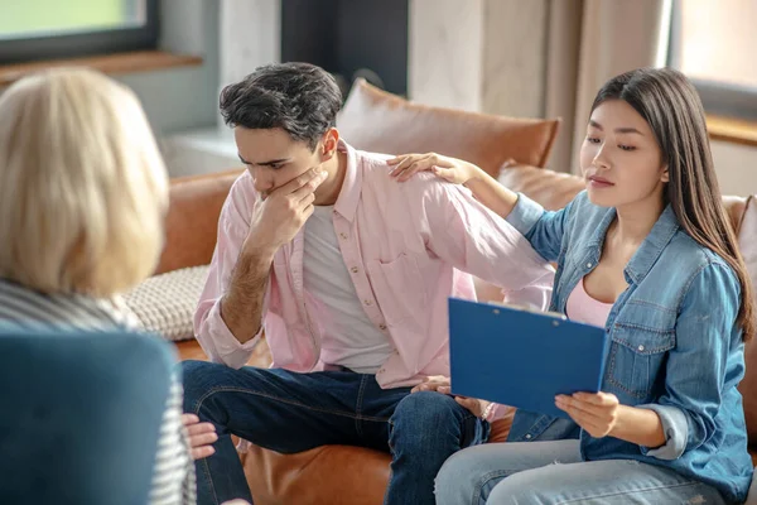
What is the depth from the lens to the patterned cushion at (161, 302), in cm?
443.1
